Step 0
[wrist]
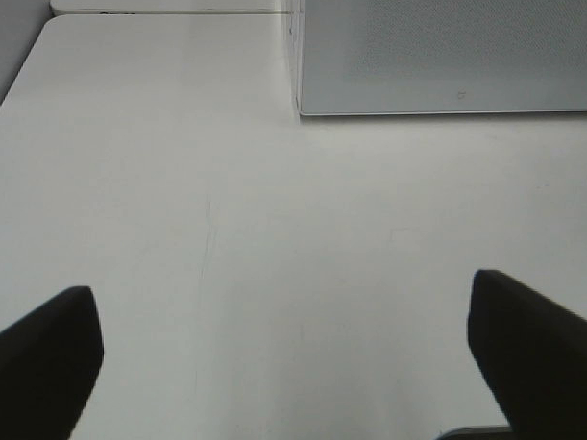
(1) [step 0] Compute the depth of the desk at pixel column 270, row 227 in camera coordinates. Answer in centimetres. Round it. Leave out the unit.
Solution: 45
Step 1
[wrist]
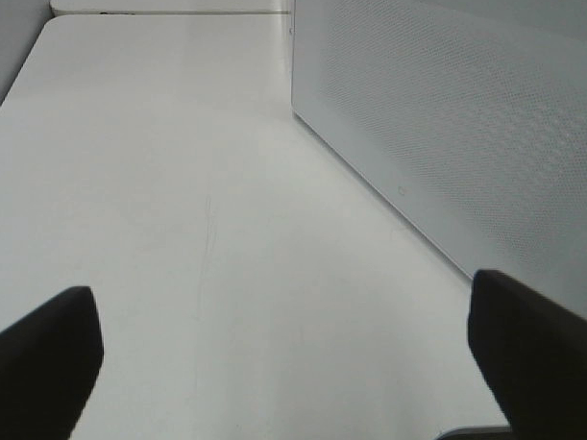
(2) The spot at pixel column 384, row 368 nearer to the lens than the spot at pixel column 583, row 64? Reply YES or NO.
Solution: NO
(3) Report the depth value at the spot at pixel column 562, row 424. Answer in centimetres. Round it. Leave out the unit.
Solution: 9
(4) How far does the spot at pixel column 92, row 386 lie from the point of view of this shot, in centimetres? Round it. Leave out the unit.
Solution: 12
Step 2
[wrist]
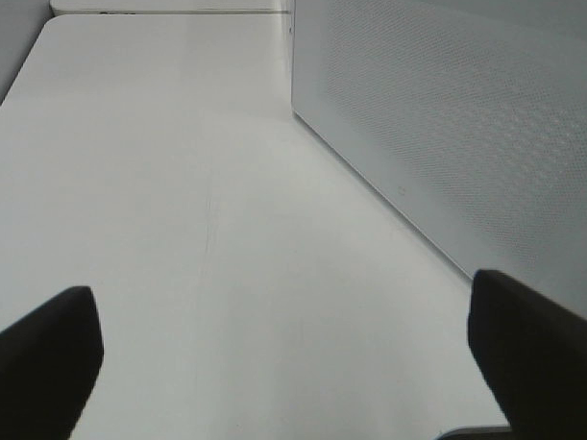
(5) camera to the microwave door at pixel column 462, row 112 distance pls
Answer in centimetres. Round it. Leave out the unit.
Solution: 33
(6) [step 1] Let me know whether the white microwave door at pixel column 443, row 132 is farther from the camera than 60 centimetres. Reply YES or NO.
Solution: NO
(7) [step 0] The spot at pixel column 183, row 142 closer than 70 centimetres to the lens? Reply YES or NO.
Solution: YES
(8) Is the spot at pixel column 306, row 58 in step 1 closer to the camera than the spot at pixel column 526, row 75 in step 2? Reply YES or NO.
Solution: NO
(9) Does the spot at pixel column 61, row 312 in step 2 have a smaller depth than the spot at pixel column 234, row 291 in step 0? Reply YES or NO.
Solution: YES
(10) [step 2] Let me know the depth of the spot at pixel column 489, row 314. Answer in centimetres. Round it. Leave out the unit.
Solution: 11
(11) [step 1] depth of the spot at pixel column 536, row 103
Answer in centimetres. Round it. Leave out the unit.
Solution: 28
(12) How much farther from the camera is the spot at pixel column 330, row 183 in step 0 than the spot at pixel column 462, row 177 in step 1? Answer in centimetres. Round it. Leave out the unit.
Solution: 13
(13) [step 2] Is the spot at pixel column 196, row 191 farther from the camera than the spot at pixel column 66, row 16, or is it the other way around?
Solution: spot at pixel column 66, row 16
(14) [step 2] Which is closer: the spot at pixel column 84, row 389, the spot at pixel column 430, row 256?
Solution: spot at pixel column 84, row 389
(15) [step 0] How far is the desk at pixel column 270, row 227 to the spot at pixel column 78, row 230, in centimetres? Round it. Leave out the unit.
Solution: 18
